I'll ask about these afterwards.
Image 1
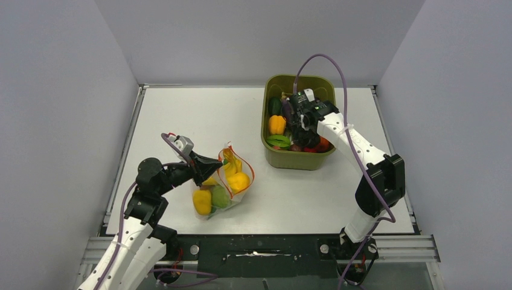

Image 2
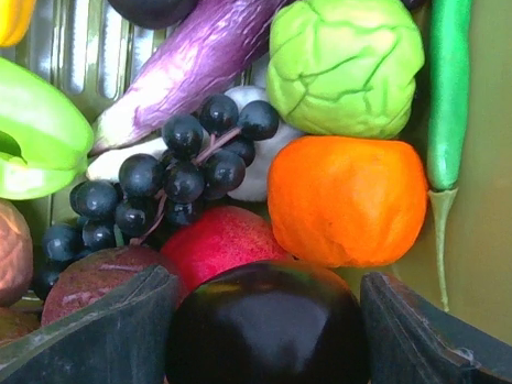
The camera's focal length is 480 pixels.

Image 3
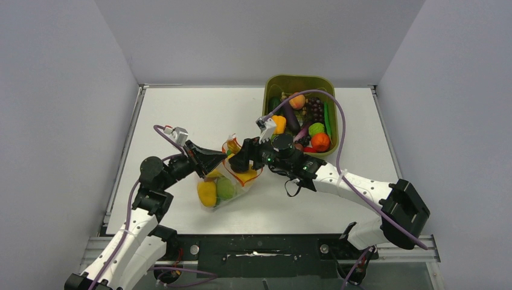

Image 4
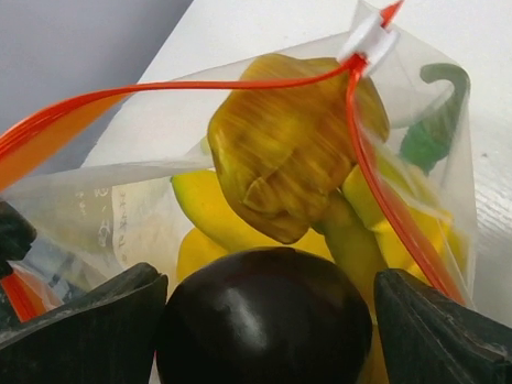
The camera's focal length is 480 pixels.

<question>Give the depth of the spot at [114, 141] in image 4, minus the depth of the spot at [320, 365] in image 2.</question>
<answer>49.0 cm</answer>
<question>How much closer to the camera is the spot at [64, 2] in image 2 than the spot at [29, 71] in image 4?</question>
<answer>32.9 cm</answer>
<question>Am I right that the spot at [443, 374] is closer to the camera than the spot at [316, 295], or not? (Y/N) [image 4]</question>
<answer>Y</answer>
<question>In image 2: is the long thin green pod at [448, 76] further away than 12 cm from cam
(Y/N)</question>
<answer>Y</answer>
